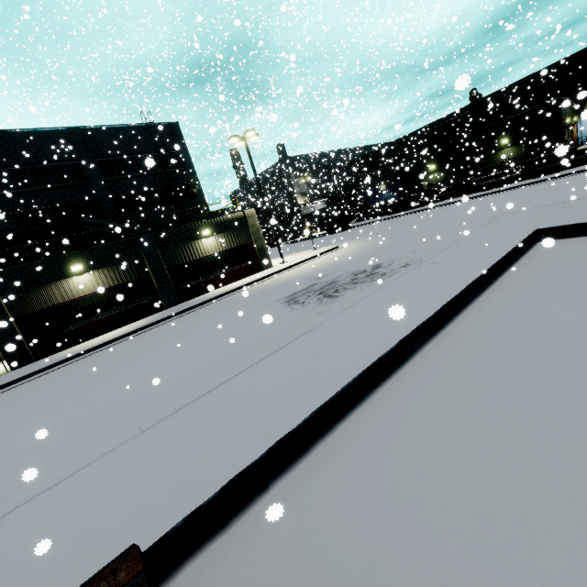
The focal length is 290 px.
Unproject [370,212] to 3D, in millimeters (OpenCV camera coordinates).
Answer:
(11840, -12549, 45375)

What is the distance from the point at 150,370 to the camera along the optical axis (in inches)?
364

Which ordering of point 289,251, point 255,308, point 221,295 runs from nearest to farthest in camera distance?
point 255,308, point 221,295, point 289,251

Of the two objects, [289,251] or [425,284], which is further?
[289,251]

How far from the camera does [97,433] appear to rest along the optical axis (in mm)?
6285

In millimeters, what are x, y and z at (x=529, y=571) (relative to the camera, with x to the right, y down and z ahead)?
(1862, 2195, 2314)

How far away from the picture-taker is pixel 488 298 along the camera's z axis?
725cm

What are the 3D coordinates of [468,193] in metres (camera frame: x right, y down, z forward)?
(19.91, -11.34, 33.44)

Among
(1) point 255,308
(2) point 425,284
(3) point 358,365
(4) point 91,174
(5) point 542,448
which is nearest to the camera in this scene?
(5) point 542,448

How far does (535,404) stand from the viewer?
3.81 m

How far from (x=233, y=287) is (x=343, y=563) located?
1753 centimetres

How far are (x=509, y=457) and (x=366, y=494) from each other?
1635mm

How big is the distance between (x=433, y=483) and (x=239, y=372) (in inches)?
163

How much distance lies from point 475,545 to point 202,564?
8.92 ft

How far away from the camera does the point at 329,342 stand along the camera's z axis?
6.47 meters

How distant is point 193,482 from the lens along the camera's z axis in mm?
3672

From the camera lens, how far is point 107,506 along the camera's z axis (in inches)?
147

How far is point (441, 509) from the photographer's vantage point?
2.94m

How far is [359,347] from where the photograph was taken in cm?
582

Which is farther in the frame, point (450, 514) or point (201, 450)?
point (201, 450)

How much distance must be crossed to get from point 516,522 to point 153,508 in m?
3.78

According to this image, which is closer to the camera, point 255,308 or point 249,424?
point 249,424

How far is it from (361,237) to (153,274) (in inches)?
716
